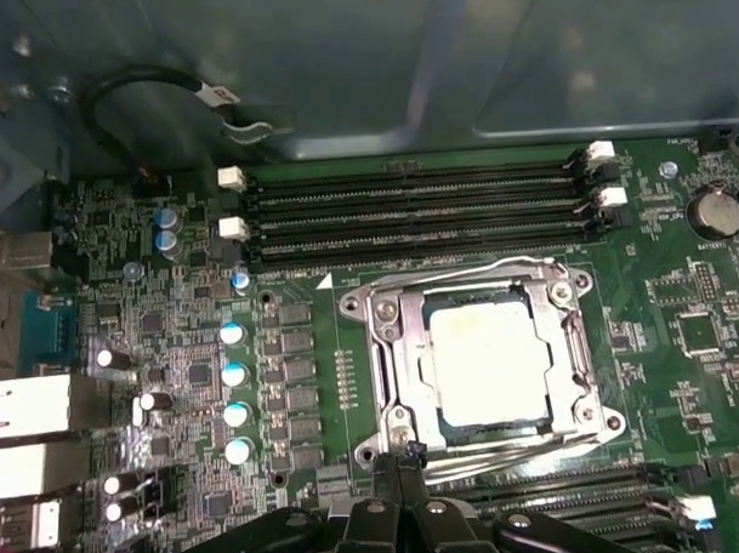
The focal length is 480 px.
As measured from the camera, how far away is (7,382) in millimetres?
144

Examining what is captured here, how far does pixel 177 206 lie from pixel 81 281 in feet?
0.151

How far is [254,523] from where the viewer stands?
10.0 cm

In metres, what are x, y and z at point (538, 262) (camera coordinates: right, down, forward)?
(0.068, -0.006, 0.195)

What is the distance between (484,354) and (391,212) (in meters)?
0.068

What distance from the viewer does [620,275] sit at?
0.201 meters

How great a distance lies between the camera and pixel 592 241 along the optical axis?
0.662ft

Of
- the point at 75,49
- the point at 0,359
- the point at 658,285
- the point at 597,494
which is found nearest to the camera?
the point at 75,49

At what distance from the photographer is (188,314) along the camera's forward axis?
184mm

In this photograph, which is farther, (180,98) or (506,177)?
(506,177)

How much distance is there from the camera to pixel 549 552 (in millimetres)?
92

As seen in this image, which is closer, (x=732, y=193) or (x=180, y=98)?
(x=180, y=98)

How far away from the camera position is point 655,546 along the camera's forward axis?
16.7cm

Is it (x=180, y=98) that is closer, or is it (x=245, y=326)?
(x=180, y=98)

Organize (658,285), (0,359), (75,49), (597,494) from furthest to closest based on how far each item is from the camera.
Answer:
1. (658,285)
2. (597,494)
3. (0,359)
4. (75,49)

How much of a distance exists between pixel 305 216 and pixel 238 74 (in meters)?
0.058

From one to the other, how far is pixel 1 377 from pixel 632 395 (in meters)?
0.226

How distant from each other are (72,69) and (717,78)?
8.84 inches

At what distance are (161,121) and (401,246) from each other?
0.324ft

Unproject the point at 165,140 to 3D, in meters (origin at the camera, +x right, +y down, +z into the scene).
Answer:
(-0.076, -0.051, 0.180)

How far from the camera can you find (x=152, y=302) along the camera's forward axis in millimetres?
184

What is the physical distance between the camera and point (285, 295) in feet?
0.618

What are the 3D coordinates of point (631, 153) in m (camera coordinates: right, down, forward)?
(0.119, -0.056, 0.217)
